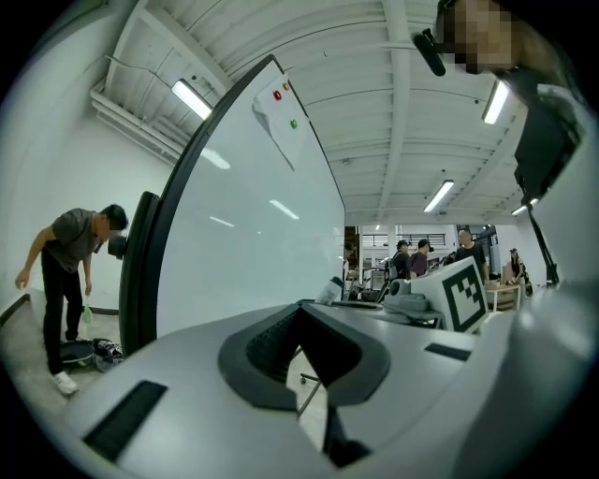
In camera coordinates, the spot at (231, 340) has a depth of two inches.
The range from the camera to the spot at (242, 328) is three inches.
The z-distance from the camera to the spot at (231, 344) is two inches.
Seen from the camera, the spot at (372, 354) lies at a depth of two inches.
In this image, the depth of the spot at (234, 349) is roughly two inches.
